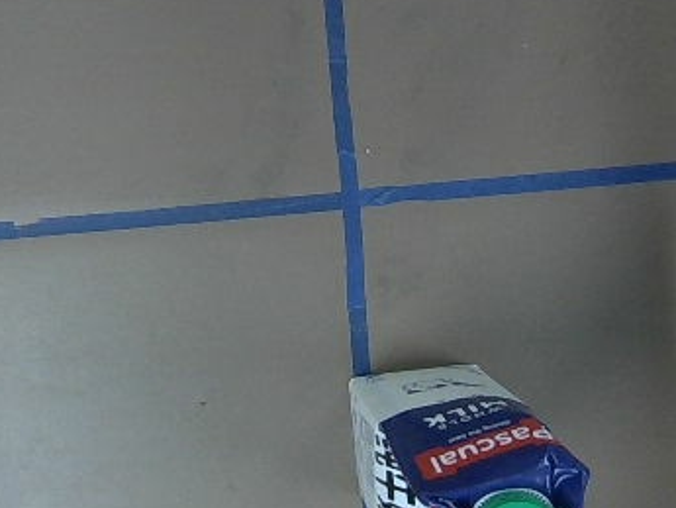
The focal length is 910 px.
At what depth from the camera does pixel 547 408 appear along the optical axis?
539 mm

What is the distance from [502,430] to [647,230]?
213 mm

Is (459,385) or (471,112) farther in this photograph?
(471,112)

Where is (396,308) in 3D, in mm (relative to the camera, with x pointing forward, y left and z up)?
(527, -34, -32)

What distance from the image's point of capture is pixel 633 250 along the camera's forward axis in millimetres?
534

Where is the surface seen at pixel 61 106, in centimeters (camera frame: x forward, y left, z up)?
(50.4, 15.4, 8.2)

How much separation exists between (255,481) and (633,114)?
0.985 ft

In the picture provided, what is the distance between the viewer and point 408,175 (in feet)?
1.710

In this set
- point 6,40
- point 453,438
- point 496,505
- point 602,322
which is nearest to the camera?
point 496,505

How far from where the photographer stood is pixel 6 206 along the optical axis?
0.506 meters

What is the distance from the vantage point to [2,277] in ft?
1.669

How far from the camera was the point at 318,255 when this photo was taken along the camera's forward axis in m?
0.521

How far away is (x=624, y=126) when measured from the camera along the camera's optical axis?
0.528m

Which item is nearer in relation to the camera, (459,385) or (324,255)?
(459,385)

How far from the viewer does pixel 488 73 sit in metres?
0.520

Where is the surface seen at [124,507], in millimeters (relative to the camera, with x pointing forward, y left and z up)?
(524, 126, -149)

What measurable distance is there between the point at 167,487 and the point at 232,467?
40mm

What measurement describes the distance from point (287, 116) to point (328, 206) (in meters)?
0.055

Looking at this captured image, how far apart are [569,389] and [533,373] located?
0.90 inches

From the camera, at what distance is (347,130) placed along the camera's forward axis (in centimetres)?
51.7

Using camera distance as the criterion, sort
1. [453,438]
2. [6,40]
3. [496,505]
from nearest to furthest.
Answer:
1. [496,505]
2. [453,438]
3. [6,40]

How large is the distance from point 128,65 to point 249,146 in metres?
0.080

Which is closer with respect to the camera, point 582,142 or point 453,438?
point 453,438
